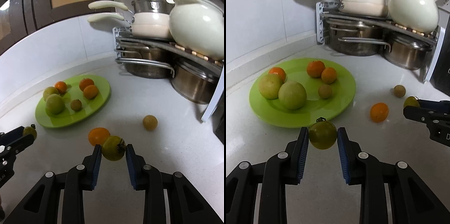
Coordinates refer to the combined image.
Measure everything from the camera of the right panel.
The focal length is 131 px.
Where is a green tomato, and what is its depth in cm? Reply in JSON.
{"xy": [323, 137], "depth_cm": 11.5}
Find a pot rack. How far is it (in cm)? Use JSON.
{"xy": [377, 23], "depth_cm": 29.0}
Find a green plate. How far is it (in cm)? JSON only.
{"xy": [343, 102], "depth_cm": 22.6}
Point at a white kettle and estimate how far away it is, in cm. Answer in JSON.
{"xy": [413, 12], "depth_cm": 20.8}
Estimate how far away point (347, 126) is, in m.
0.207
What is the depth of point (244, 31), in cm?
27.4
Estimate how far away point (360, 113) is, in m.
0.227
